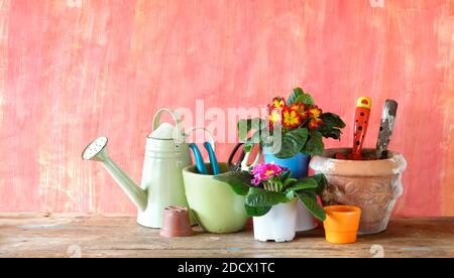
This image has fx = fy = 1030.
(1) Checking: how far is the blue ceramic pot at [291, 163] from my camera right now (m)?
Solution: ~2.42 metres
(2) Range to the spot at pixel [181, 45] (m)?
Solution: ~2.65 metres
(3) So how far away from us is the spot at pixel [359, 197] in this picture (m)?
Solution: ~2.34 metres
(4) Tell me the distance from the viewpoint to the green plastic flower pot at [214, 201]. (Unit: m)
Solution: ~2.36 metres
(5) How far off is the terracotta pot at [362, 185] from whoever took this picture (m)?
Solution: ~2.33 metres
(6) Can you tell how far the white plastic pot at [277, 224] is from the camera (m)?
Solution: ~2.31 metres
(7) what is distance between the blue ceramic pot at [291, 163] and the green plastic flower pot at [214, 201]
(Unit: m)
Solution: ~0.21 metres
(8) Taking 1 metre as the threshold, is the red handled garden tool at [359, 129] beyond it from the camera? (Y/N)
Solution: Y
